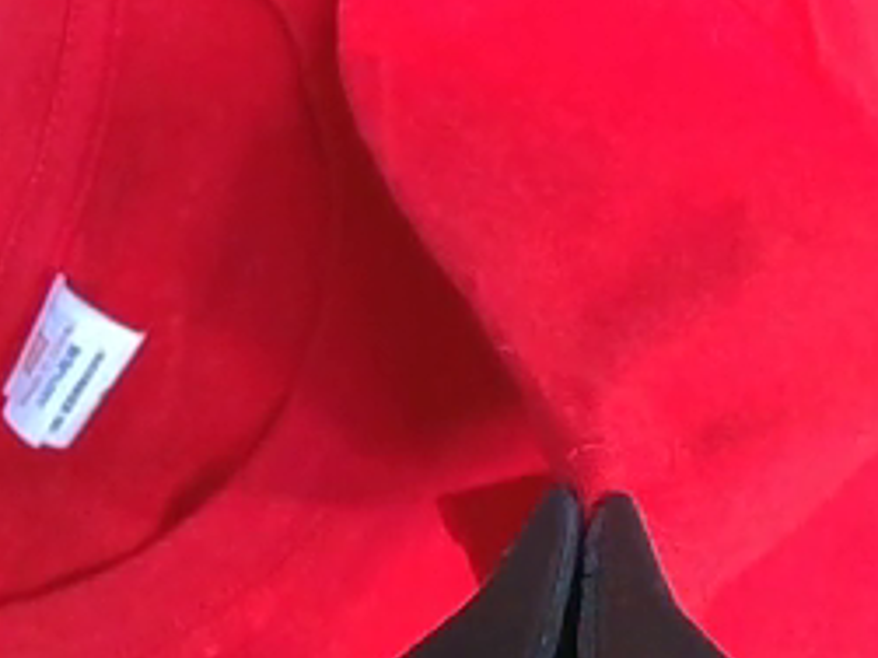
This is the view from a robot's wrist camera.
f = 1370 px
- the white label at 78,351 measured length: 26 millimetres
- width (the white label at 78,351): 17 millimetres
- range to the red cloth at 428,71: 286 millimetres
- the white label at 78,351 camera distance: 246 millimetres
